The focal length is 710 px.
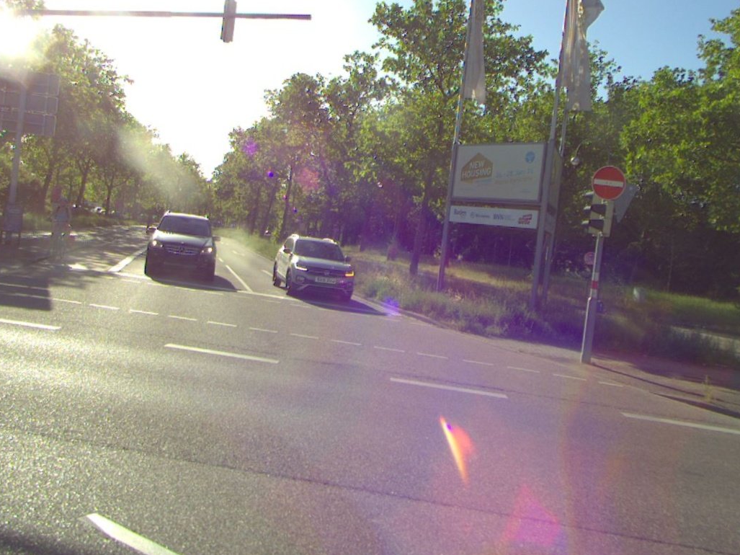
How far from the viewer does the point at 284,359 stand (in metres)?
9.23

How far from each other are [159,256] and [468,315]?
836 centimetres

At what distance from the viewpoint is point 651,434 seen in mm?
7925

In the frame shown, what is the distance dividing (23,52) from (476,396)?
3510 cm

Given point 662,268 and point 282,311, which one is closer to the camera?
point 282,311

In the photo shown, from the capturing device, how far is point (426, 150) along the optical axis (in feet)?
77.8

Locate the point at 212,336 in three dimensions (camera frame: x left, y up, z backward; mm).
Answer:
(2315, -833, -10313)

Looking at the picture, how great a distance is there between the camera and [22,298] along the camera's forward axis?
1150 centimetres

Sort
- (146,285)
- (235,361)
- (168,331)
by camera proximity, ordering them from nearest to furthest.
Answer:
(235,361), (168,331), (146,285)

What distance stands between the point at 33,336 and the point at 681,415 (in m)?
8.17

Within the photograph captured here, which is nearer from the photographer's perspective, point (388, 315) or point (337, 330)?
point (337, 330)

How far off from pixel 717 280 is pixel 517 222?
40315mm

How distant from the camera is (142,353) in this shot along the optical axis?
8.16m

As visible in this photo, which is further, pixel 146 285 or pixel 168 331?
pixel 146 285

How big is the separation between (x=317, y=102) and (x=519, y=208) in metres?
19.3

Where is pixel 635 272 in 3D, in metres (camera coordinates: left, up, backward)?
(-22.21, 0.46, -61.69)

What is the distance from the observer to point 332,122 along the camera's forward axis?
3877 centimetres

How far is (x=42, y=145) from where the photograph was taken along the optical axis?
1824 inches

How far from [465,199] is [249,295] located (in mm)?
7094

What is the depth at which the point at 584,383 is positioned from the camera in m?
11.0

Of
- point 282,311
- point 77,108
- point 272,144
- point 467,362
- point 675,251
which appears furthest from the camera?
point 675,251

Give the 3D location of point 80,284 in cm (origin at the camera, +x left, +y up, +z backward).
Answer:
(606, -14, -1445)

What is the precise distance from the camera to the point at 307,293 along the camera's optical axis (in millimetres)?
19786
